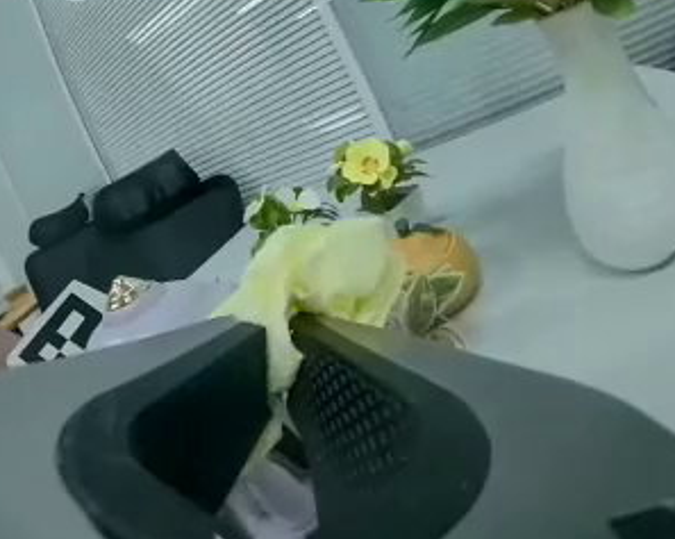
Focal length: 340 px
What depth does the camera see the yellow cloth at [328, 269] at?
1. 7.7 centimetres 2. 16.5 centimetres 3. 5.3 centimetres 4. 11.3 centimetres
4. 11.3 centimetres
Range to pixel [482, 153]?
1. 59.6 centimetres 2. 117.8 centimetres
1. 59.6 centimetres
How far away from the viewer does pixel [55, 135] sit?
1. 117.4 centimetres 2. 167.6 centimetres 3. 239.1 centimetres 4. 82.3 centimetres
1. 117.4 centimetres
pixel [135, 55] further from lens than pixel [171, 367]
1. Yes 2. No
1. Yes
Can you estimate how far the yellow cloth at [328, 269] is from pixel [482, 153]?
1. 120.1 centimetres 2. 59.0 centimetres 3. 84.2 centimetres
2. 59.0 centimetres
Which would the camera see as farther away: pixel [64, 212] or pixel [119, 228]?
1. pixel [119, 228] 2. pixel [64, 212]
2. pixel [64, 212]
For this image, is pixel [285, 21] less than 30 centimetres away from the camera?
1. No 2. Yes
1. No
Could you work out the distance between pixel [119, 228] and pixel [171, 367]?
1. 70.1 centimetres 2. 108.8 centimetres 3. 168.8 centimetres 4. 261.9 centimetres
2. 108.8 centimetres
